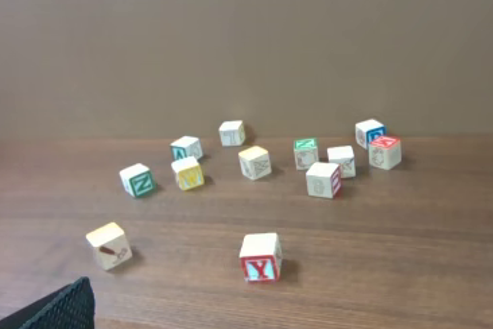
Prompt: Estimate the distance from the fingertips to the cube at column 261, row 248. Measure in inches. Tell me briefly.
Response: Estimated at 11.5 inches.

